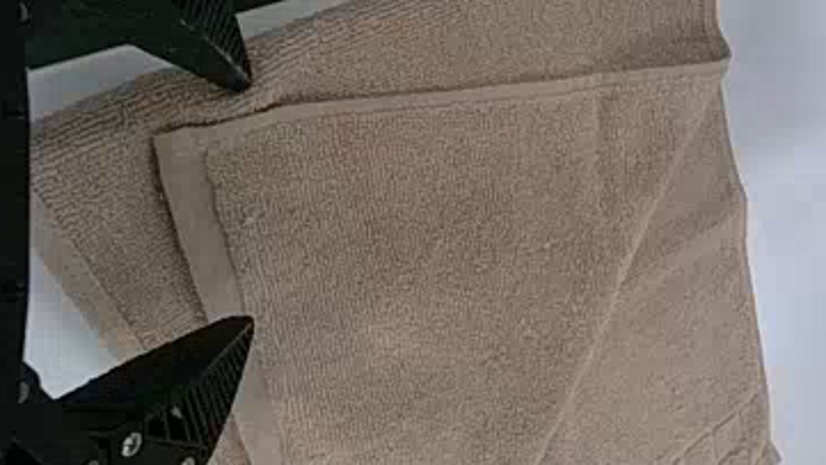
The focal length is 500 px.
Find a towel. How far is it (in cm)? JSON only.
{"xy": [433, 257], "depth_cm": 23.9}
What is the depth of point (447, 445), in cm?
25.4
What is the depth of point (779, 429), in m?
0.392
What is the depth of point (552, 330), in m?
0.274
